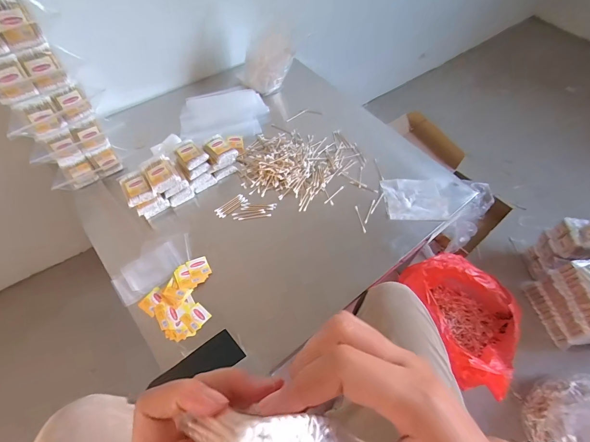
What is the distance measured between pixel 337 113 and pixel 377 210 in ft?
3.196

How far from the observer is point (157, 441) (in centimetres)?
16.6

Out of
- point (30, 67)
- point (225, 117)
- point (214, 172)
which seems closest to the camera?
point (30, 67)

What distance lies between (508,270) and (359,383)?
1.295 metres

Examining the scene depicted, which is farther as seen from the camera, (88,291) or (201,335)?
(88,291)

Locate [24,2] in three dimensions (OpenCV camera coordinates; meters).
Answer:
(-0.405, -0.328, 0.481)

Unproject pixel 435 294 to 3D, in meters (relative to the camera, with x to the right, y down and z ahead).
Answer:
(0.468, 0.244, 1.070)

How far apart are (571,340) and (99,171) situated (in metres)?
1.321

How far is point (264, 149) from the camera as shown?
0.814 metres

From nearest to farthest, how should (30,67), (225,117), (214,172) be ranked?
(30,67), (214,172), (225,117)

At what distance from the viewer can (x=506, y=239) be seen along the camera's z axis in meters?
1.253

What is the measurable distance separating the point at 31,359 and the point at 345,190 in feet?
3.582

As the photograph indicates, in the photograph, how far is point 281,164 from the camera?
75.5 centimetres

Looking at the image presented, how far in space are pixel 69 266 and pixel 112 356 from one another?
1.099 ft

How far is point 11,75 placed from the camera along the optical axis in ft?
1.726

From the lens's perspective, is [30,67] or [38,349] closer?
[30,67]

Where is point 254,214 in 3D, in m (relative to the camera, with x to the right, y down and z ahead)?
(-0.090, -0.013, 0.717)

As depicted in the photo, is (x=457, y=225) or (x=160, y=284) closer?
(x=160, y=284)

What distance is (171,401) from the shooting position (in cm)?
16.7

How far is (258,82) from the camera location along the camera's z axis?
0.904 m

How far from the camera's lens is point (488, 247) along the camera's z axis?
1.325 metres

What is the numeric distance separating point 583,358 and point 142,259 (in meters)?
1.240

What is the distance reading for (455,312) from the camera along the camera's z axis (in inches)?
40.15
